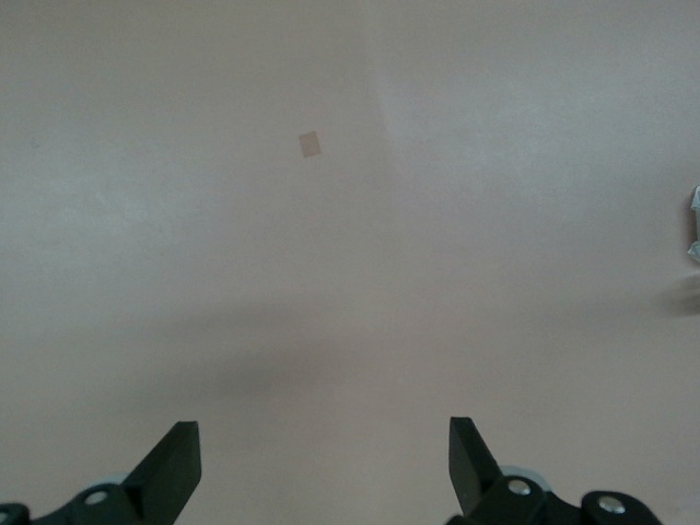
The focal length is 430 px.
Input: Find the distance between point column 275, row 454 and the camera. (Unit: inches)
Output: 23.6 inches
Input: How far is point column 424, row 76 from me, looking through this camera (inches)?
Output: 20.7 inches
Input: So is point column 288, row 401 further from the camera than 50 inches, would you say? Write 1 for yes and 0 for no.
Output: 0
Input: Report the depth value at point column 345, row 382. (Unit: inches)
Output: 22.9 inches
Input: Where along the depth axis is point column 325, row 375, counting from the camera (inches)?
Output: 22.9 inches
